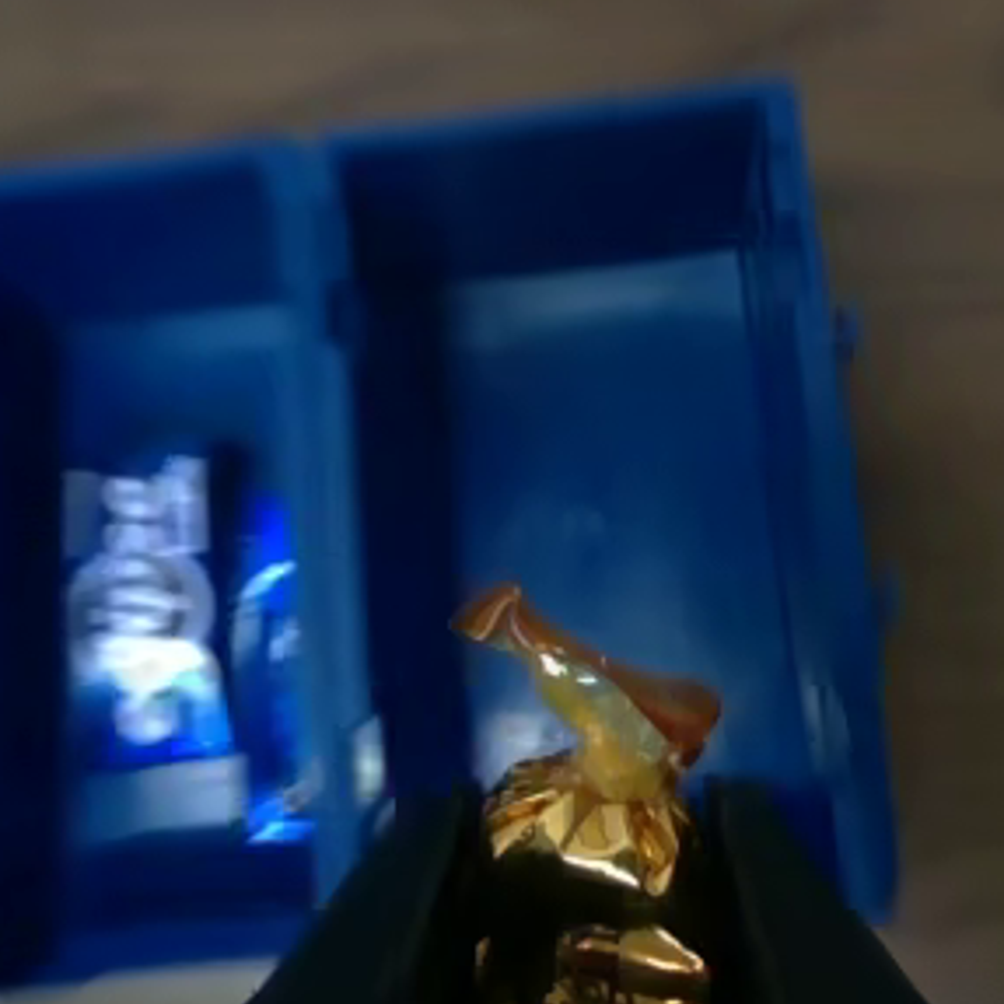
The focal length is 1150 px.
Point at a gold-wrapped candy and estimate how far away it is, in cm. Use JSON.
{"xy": [592, 974], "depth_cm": 8.0}
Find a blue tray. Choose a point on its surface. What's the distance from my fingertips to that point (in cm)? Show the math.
Where the fingertips would meet: at (617, 782), depth ≈ 9.9 cm
Blue tray: at (484, 313), depth ≈ 30.6 cm
Forward = object depth - fingertip depth = 30.6 - 9.9 = 20.7 cm
Right of the fingertips ≈ -3.5 cm
Down from the fingertips ≈ -6.2 cm
Straight-line distance = sqrt(forward^2 + right^2 + down^2) = sqrt(20.7^2 + (-3.5)^2 + (-6.2)^2) = 21.9 cm
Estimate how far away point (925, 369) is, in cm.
30.2
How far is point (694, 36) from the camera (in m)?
0.323
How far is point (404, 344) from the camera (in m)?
0.272
